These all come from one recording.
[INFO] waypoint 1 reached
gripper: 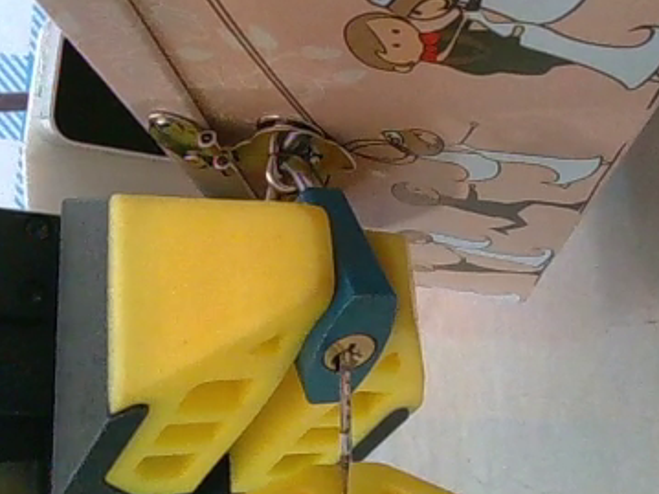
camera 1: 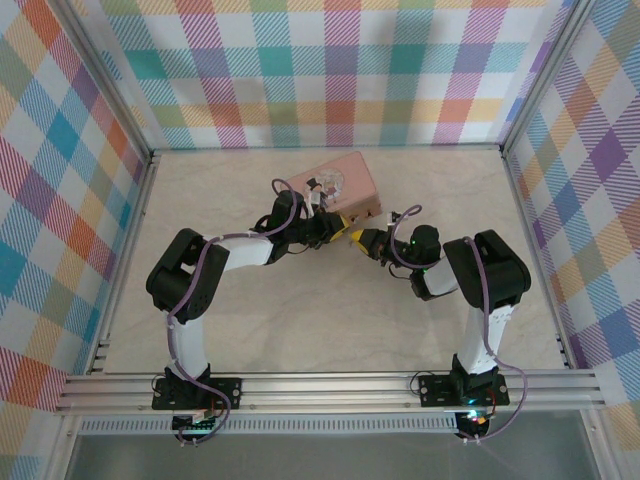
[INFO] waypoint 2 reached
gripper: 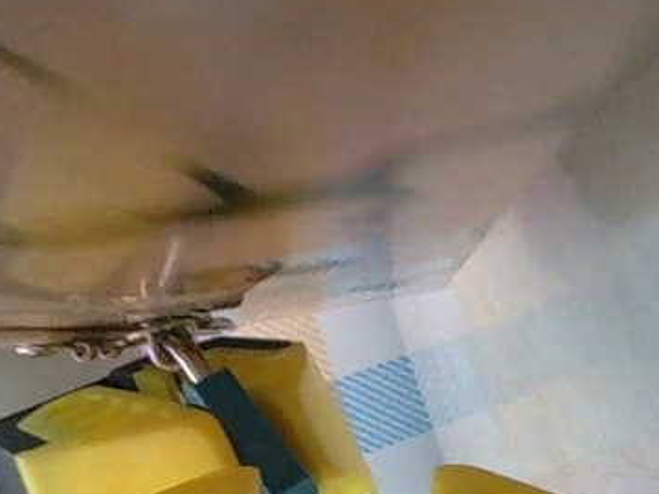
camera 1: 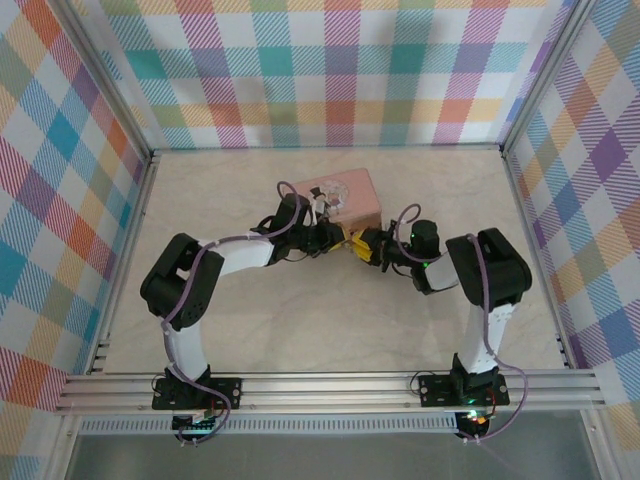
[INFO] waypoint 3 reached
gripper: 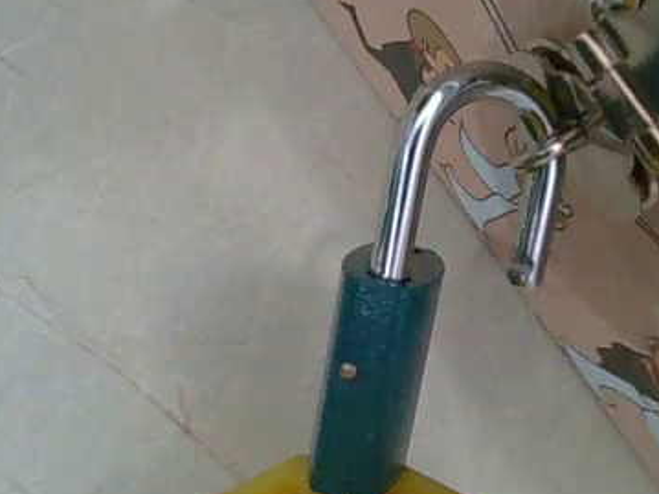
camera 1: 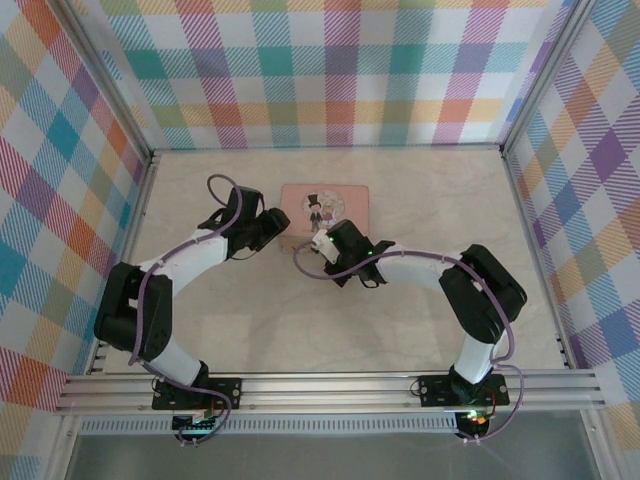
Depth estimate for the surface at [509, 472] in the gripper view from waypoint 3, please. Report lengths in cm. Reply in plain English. From where the picture was taken, the surface at [509, 472] in the gripper view from waypoint 3 is about 13.1 cm away.
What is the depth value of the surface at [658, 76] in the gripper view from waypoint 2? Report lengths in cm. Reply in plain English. The photo places the surface at [658, 76] in the gripper view from waypoint 2 at a depth of 13.1 cm.
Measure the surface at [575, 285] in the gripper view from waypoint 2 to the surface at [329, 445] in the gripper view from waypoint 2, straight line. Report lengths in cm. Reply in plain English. Taking depth into account, the surface at [575, 285] in the gripper view from waypoint 2 and the surface at [329, 445] in the gripper view from waypoint 2 are 10.9 cm apart.
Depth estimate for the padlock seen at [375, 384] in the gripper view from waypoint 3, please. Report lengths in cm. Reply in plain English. The photo places the padlock seen at [375, 384] in the gripper view from waypoint 3 at a depth of 7.6 cm.
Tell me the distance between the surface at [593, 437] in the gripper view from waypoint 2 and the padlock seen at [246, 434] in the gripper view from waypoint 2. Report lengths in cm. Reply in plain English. Measured point to point, the surface at [593, 437] in the gripper view from waypoint 2 and the padlock seen at [246, 434] in the gripper view from waypoint 2 are 16.2 cm apart.
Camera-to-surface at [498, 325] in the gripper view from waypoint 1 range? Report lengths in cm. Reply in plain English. The distance from the camera to the surface at [498, 325] in the gripper view from waypoint 1 is 31.7 cm.
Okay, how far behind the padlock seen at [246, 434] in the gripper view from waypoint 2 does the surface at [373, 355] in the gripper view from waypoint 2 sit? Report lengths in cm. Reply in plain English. Relative to the padlock seen at [246, 434] in the gripper view from waypoint 2, the surface at [373, 355] in the gripper view from waypoint 2 is further back by 66.7 cm.
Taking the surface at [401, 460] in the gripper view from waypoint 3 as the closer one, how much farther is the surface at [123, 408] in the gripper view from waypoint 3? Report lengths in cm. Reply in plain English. Taking the surface at [401, 460] in the gripper view from waypoint 3 as the reference, the surface at [123, 408] in the gripper view from waypoint 3 is farther away by 4.4 cm.
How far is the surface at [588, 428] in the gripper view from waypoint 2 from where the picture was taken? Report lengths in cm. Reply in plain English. The camera is separated from the surface at [588, 428] in the gripper view from waypoint 2 by 23.9 cm.
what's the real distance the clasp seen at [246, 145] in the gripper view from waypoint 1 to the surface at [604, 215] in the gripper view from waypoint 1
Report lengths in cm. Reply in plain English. The vector from the clasp seen at [246, 145] in the gripper view from waypoint 1 to the surface at [604, 215] in the gripper view from waypoint 1 has a length of 15.4 cm.
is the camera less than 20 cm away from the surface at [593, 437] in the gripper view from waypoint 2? Nope.
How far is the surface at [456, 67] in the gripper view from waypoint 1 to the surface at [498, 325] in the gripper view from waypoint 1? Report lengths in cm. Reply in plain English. The surface at [456, 67] in the gripper view from waypoint 1 and the surface at [498, 325] in the gripper view from waypoint 1 are 23.6 cm apart.
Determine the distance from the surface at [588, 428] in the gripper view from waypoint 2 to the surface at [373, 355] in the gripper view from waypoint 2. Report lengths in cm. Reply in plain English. The direct distance between the surface at [588, 428] in the gripper view from waypoint 2 and the surface at [373, 355] in the gripper view from waypoint 2 works out to 54.5 cm.
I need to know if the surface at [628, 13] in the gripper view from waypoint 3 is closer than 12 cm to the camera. Yep.
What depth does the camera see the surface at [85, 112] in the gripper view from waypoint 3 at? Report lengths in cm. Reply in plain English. The photo places the surface at [85, 112] in the gripper view from waypoint 3 at a depth of 13.0 cm.
